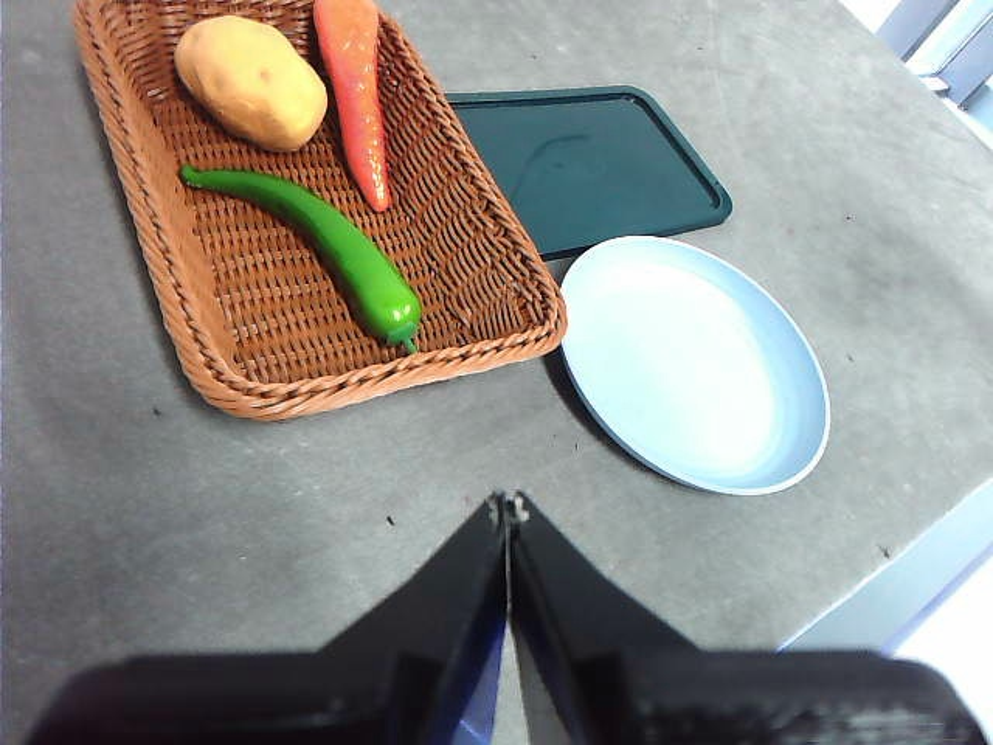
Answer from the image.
If the brown wicker basket at x=270, y=345 slid sideways at a constant speed, which way, left or right, would get it out of the photo sooner?
=> left
Poking the plate at x=688, y=363 so it moves away from the image's vertical centre line: right or left side?
=> left
